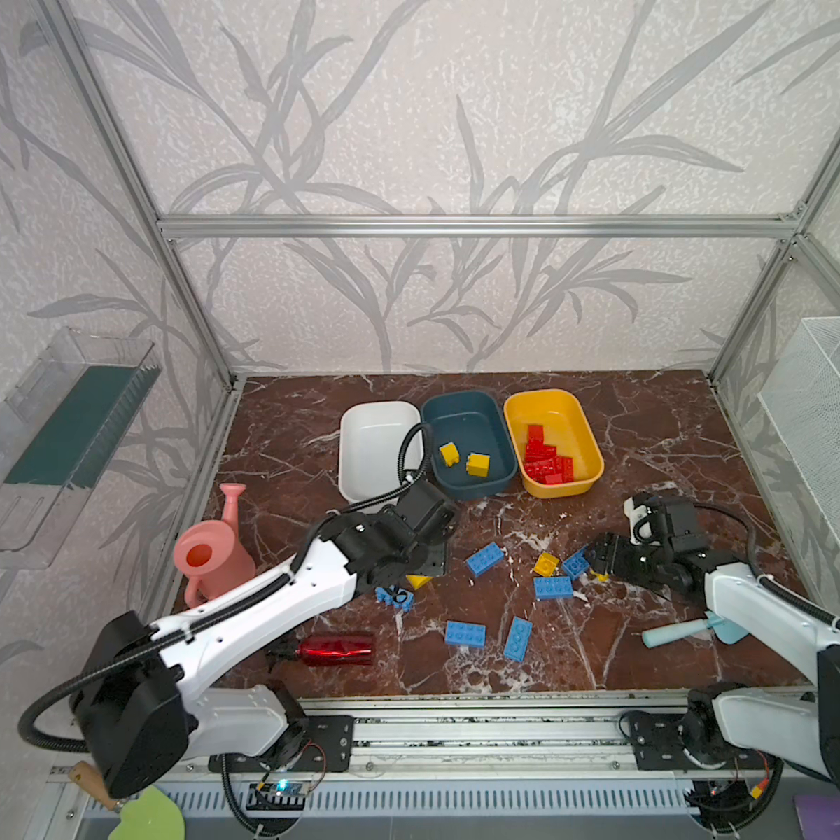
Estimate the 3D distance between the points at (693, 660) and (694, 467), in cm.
39.3
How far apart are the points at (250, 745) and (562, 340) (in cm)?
96.8
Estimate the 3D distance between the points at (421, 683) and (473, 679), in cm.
8.1
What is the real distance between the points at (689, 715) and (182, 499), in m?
0.98
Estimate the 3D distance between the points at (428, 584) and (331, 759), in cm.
29.2
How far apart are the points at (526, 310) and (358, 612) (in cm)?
70.6
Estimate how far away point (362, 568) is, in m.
0.53
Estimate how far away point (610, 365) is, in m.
1.26
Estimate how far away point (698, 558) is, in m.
0.66
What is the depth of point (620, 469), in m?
1.07
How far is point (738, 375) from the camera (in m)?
1.20
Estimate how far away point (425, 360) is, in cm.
123.9
